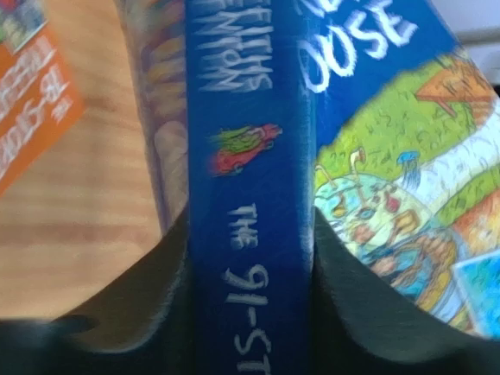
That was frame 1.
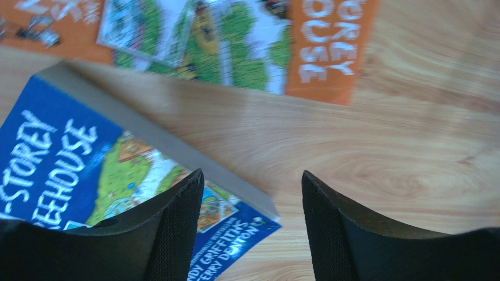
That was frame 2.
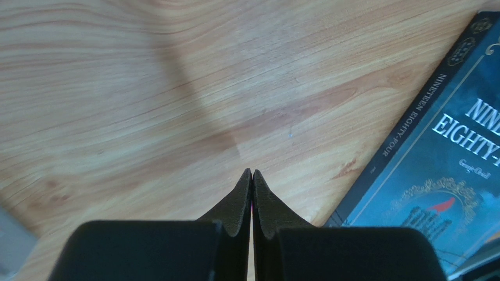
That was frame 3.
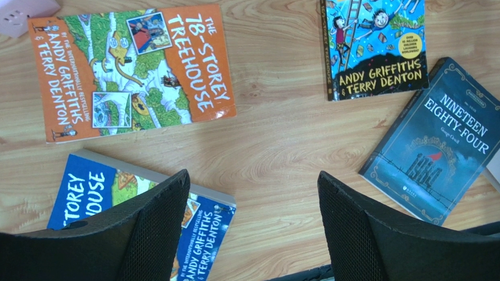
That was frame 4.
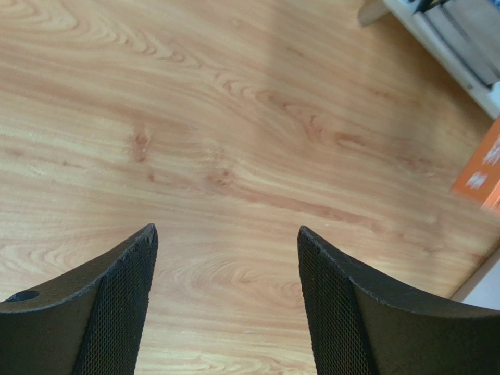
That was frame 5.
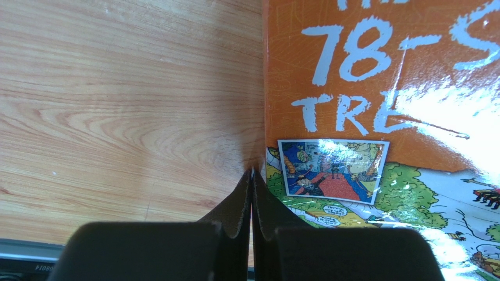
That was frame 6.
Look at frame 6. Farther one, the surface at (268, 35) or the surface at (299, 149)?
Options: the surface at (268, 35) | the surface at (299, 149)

the surface at (299, 149)

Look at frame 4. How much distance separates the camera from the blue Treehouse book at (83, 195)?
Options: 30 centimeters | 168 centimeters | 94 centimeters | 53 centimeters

30 centimeters

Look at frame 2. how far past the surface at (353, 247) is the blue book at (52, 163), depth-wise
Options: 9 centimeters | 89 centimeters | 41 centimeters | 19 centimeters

9 centimeters

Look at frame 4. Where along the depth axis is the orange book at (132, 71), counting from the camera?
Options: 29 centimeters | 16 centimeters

29 centimeters

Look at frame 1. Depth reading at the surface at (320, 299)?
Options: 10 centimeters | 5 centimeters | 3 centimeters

10 centimeters

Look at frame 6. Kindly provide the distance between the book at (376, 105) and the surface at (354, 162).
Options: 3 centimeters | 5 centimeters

3 centimeters

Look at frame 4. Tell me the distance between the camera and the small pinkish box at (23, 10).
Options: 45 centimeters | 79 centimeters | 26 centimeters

26 centimeters

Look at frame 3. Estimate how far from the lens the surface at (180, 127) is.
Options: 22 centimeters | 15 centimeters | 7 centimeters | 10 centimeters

15 centimeters

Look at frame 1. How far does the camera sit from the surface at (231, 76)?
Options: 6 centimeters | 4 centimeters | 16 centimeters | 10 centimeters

10 centimeters

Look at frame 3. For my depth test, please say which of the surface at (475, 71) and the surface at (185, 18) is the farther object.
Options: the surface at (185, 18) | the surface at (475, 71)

the surface at (475, 71)

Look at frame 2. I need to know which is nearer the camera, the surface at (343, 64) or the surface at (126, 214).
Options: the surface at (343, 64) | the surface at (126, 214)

the surface at (126, 214)

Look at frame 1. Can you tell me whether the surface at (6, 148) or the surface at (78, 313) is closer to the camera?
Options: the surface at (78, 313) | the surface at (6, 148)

the surface at (78, 313)

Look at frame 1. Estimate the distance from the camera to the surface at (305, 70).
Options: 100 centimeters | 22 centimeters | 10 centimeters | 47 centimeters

10 centimeters

